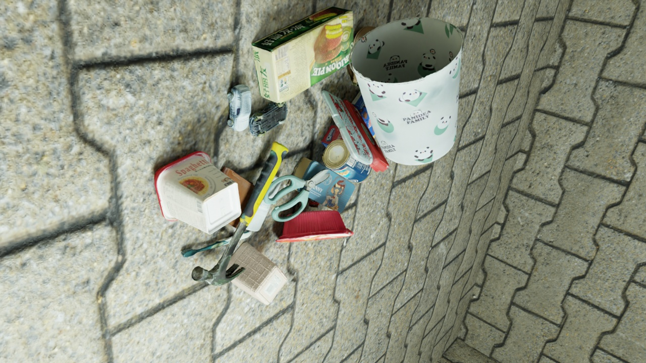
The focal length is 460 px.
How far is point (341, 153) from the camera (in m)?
1.191
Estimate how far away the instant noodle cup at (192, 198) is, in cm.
82.2
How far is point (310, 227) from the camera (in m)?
1.103
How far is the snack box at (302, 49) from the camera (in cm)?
94.1
